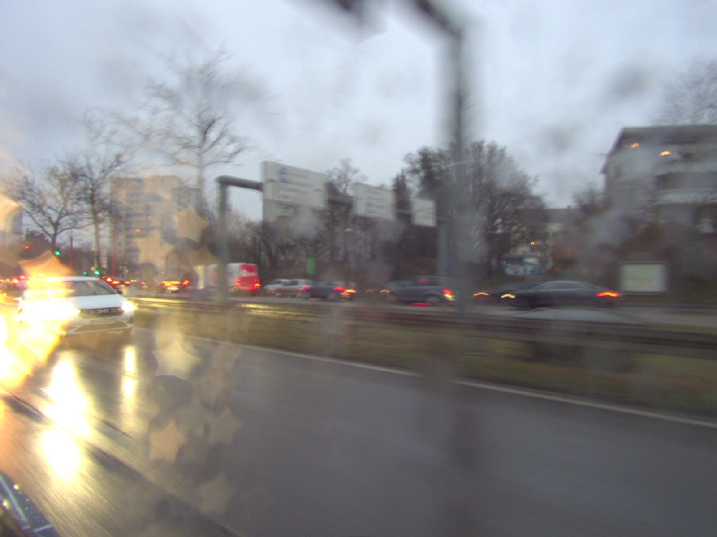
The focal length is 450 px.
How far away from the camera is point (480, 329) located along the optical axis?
706 centimetres

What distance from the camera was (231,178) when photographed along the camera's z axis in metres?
21.6

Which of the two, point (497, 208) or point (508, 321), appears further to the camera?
point (497, 208)

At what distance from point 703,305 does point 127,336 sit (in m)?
28.6

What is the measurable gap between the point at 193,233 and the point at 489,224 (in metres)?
41.9

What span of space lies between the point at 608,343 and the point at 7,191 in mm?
39468

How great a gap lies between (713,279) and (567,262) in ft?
49.4

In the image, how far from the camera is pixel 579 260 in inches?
1605

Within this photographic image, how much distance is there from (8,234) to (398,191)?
104 ft

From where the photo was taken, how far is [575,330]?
6186mm

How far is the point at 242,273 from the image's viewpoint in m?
35.3

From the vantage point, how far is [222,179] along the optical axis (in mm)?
21403

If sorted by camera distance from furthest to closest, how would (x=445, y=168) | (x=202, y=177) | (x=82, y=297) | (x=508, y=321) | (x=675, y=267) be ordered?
(x=675, y=267)
(x=202, y=177)
(x=82, y=297)
(x=445, y=168)
(x=508, y=321)

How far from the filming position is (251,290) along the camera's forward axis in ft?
117

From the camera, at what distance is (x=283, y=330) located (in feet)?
36.8

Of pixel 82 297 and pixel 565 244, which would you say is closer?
pixel 82 297

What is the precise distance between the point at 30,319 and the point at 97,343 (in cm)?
181

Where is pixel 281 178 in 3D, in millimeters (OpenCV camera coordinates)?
(-4006, -4571, 23393)

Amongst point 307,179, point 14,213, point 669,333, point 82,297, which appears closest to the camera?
point 669,333

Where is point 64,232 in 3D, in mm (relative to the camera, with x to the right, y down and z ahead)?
(-23745, -2822, 36286)

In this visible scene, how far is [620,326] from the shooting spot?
19.0 ft

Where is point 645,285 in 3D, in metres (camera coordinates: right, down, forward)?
(18.52, 1.06, 28.79)

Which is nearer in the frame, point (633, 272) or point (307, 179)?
point (307, 179)
